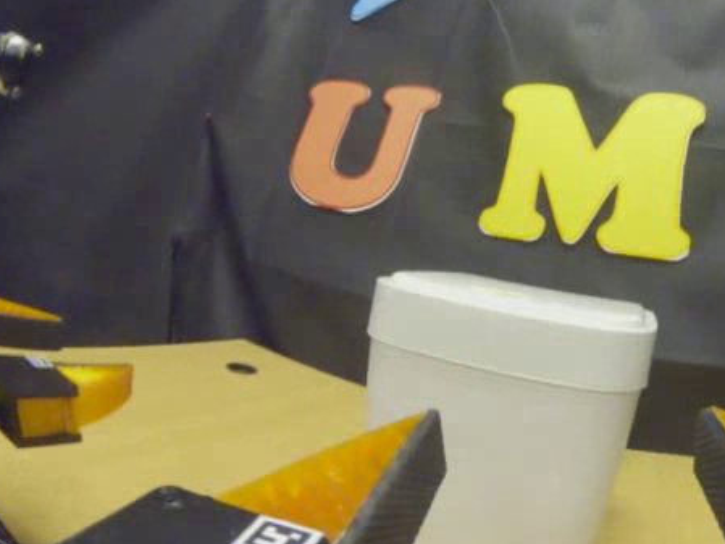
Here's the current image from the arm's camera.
### What is the direct line distance between the spot at (284, 12) and the spot at (259, 515)?
Options: 6141 millimeters | 2836 millimeters | 1309 millimeters | 13298 millimeters
1309 millimeters

### What's the camera's distance to the spot at (260, 491)?
Options: 70 millimeters | 116 millimeters | 193 millimeters
116 millimeters

### Let me know the depth of the spot at (457, 305).
Options: 101 millimeters | 322 millimeters | 181 millimeters | 575 millimeters
322 millimeters

### which is nearer, the spot at (603, 52) or the spot at (284, 12)
Options: the spot at (284, 12) | the spot at (603, 52)
the spot at (603, 52)

### Order the spot at (259, 515) and the spot at (680, 467) by distance to the camera: which is closest?
Options: the spot at (680, 467) | the spot at (259, 515)
the spot at (259, 515)

### Estimate the distance from the camera to the spot at (703, 0).
Options: 419 millimeters | 631 millimeters | 1432 millimeters | 951 millimeters
631 millimeters

### Distance of the spot at (680, 467) relative to the spot at (457, 305)?
Options: 359 millimeters | 888 millimeters | 1397 millimeters | 564 millimeters
564 millimeters

